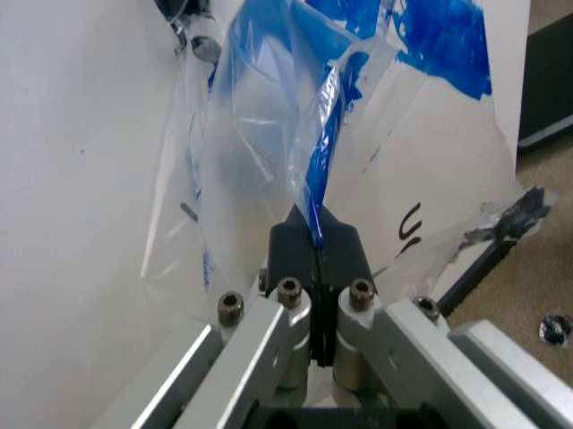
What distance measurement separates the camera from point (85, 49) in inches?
9.17

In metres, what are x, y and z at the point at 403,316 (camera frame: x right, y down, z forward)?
(0.031, 0.019, 0.074)

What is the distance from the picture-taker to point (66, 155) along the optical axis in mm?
247

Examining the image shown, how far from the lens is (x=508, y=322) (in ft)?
1.893

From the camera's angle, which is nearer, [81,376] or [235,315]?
[235,315]

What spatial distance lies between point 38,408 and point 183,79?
294 millimetres

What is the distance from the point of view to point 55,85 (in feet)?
0.757

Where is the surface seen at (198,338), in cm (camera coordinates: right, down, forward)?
(-2.2, 2.4, 7.6)

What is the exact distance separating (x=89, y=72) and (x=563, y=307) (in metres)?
0.801

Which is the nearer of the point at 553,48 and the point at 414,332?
the point at 414,332

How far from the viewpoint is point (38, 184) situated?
0.244 m

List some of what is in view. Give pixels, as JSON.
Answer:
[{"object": "garbage bag", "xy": [358, 152]}]

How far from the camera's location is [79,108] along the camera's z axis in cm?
24.2

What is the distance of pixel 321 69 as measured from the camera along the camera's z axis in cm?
12.5

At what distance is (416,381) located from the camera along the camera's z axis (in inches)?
2.66

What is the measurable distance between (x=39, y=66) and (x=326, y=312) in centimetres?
26.4

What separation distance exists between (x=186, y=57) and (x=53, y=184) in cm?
14.2

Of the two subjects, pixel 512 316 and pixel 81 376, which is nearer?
pixel 81 376
